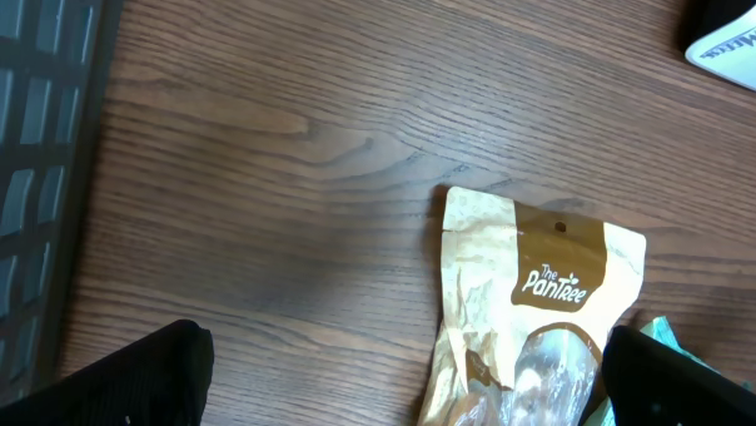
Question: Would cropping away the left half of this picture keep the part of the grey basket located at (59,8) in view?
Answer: no

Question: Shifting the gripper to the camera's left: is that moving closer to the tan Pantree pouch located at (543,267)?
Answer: no

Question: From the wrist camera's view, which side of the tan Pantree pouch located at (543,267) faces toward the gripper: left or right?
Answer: left

